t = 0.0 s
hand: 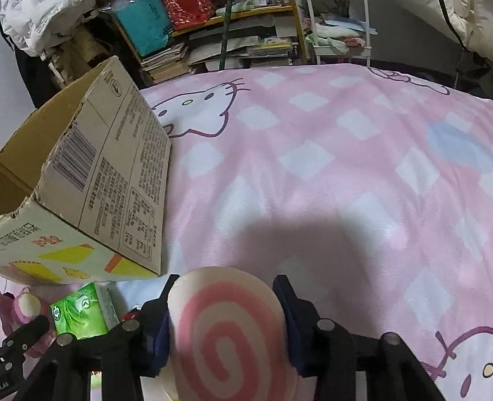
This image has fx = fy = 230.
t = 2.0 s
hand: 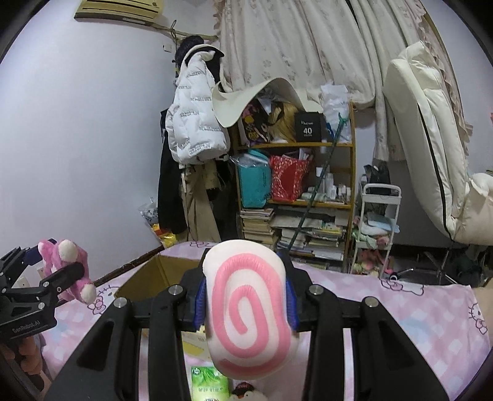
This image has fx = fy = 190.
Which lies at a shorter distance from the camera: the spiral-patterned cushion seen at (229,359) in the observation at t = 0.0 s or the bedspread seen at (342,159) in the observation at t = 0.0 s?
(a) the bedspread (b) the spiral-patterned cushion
(b)
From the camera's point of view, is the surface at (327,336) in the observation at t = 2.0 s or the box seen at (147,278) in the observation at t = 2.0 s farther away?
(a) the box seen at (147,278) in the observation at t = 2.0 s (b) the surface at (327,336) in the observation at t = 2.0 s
(a)
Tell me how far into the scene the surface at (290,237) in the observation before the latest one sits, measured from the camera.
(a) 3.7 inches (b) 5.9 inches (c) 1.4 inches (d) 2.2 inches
(b)
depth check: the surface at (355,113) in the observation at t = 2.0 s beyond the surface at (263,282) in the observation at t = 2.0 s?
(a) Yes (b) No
(a)
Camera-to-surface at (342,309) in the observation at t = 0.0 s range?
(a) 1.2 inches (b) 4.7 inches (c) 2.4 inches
(b)
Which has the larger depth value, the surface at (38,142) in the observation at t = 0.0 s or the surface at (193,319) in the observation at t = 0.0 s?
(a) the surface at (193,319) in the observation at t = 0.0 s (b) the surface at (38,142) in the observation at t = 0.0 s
(b)
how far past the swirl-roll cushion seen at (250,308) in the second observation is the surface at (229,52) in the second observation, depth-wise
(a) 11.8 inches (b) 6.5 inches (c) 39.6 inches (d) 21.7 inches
(c)
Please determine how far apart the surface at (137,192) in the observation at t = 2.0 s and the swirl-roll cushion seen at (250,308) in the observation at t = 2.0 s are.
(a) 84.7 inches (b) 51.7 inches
(b)
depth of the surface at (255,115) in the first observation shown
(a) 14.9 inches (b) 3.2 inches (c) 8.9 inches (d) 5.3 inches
(c)
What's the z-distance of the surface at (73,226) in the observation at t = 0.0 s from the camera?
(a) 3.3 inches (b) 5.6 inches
(a)
